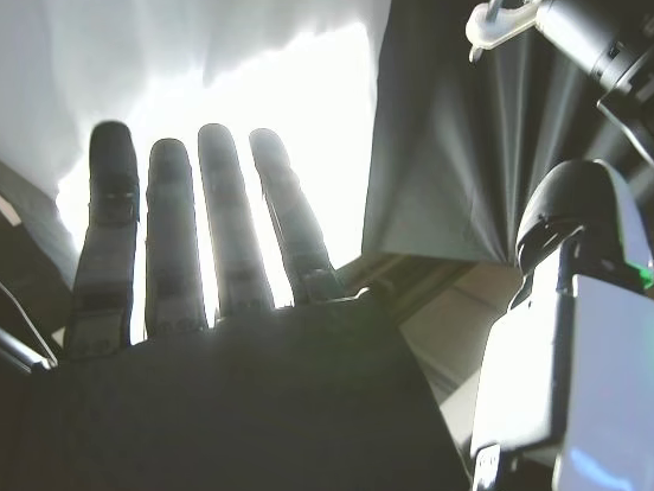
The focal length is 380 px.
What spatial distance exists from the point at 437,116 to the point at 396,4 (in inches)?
6.87

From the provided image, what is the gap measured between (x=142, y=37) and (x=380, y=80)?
0.325 meters

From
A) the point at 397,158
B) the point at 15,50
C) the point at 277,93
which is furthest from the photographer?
the point at 397,158

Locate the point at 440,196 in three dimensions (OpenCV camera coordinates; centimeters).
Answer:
(20.0, -8.7, 67.1)

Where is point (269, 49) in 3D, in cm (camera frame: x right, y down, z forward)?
(-6.5, -22.1, 42.1)

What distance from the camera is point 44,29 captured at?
11.76 inches

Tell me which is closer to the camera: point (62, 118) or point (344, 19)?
point (62, 118)

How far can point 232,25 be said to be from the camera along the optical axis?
0.386 m

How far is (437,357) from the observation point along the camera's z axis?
68.98 inches

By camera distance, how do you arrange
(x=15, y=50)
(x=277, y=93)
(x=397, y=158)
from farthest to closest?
1. (x=397, y=158)
2. (x=277, y=93)
3. (x=15, y=50)

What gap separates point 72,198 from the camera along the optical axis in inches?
14.31

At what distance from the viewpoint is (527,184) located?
588 millimetres

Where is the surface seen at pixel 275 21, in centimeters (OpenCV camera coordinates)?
(-5.7, -24.6, 41.0)

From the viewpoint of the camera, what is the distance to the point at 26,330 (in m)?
0.365

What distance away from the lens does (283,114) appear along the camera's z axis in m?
0.474

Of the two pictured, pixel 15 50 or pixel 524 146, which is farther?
pixel 524 146

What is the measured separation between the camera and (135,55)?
0.346 metres

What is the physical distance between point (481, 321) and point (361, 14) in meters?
1.690

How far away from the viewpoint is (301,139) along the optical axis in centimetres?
51.1

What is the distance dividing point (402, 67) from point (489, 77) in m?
0.125

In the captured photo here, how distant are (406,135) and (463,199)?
0.494ft

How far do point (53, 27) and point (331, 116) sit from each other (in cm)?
32.2

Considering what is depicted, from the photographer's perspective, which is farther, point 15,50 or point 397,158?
point 397,158
